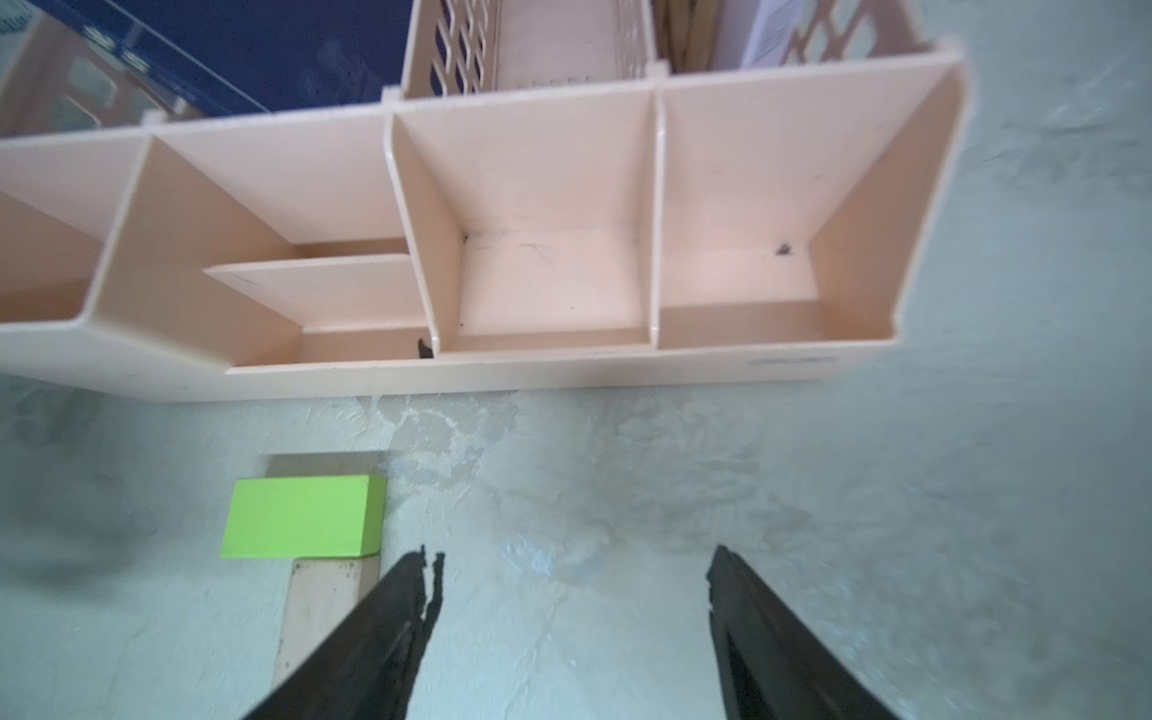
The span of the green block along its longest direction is 6.4 cm.
